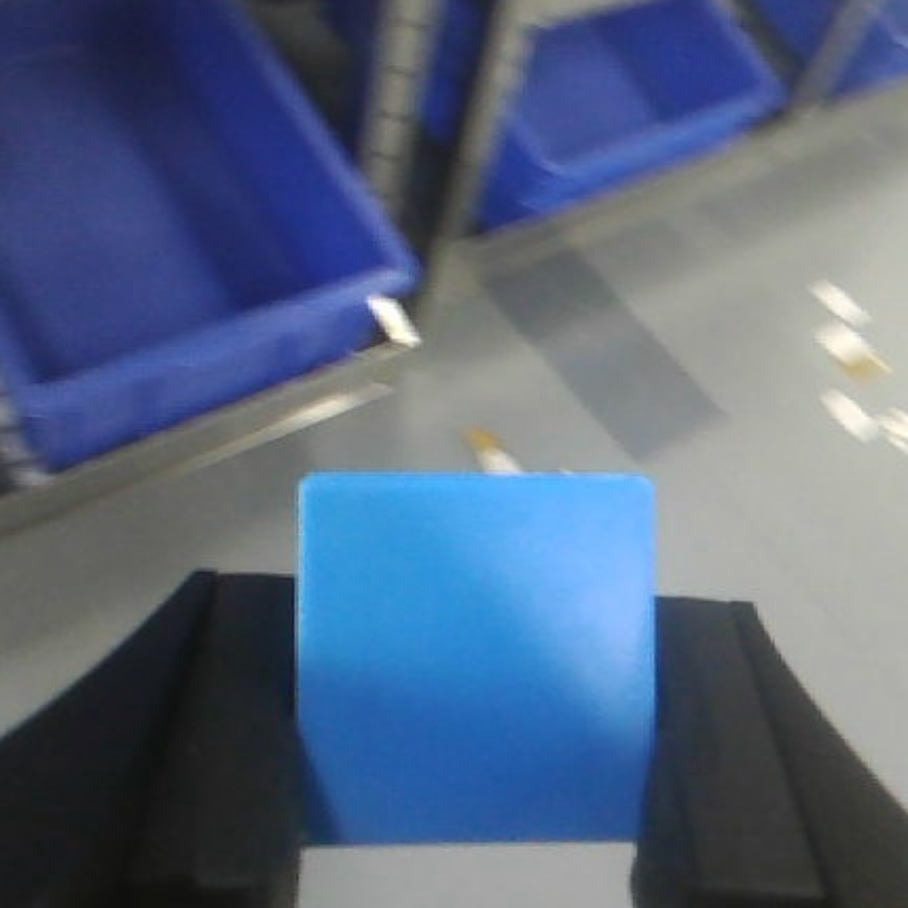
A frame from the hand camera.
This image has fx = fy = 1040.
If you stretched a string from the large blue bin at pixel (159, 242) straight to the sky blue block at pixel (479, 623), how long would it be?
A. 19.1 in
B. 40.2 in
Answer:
B.
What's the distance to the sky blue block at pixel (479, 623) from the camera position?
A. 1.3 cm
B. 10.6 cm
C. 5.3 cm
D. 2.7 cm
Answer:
B.
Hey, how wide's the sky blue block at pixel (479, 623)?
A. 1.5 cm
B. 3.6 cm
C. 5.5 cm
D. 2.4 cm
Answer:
B.
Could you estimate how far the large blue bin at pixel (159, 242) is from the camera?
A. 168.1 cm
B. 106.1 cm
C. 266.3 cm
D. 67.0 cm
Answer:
B.
